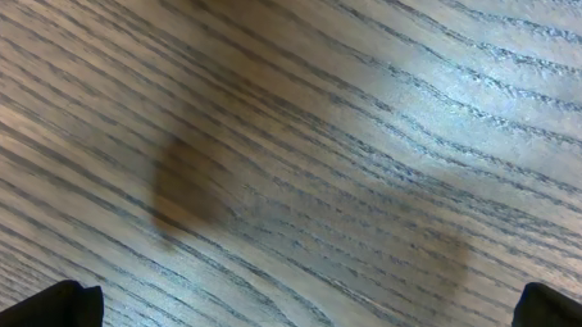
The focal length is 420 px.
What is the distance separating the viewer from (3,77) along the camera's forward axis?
0.113 metres

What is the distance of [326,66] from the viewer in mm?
108

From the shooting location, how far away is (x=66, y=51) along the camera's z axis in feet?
0.363

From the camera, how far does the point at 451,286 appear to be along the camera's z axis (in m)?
0.120

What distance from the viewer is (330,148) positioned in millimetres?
113

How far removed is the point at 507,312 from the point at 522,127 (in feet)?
0.178

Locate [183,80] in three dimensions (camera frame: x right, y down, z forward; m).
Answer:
(-0.029, -0.022, 0.111)

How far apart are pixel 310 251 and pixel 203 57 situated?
0.061 metres

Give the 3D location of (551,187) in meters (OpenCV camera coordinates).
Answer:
(0.071, 0.007, 0.112)

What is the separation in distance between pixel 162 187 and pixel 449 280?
8.6 centimetres

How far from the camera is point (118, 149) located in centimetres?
11.6

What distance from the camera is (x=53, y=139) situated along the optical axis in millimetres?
116

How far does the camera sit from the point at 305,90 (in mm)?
110

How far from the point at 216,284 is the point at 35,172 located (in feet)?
0.200

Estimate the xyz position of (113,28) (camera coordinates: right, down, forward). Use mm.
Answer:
(-47, -35, 109)

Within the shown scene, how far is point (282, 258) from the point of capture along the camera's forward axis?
0.396 feet

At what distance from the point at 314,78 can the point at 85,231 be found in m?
0.080
